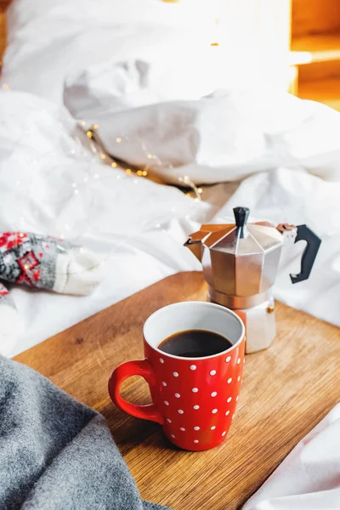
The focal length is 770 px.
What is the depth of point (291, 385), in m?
0.751
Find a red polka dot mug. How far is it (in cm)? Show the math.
Location: (187, 379)
Opposite edges: (180, 447), (195, 301)
Span in the image = sqrt((195 - 180)^2 + (447 - 301)^2) = 147 px
Real span: about 12.4 cm
Depth = focal length * real span / span in the image = 770 * 12.4 / 147 = 65.0 cm
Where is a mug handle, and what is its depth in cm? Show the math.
Location: (128, 405)
Opposite edges: (123, 363), (146, 419)
Span in the image = sqrt((146 - 123)^2 + (419 - 363)^2) = 61 px
Real span: about 5.1 cm
Depth = focal length * real span / span in the image = 770 * 5.1 / 61 = 64.4 cm
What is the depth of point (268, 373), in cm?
77.0
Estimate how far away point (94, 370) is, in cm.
78.6
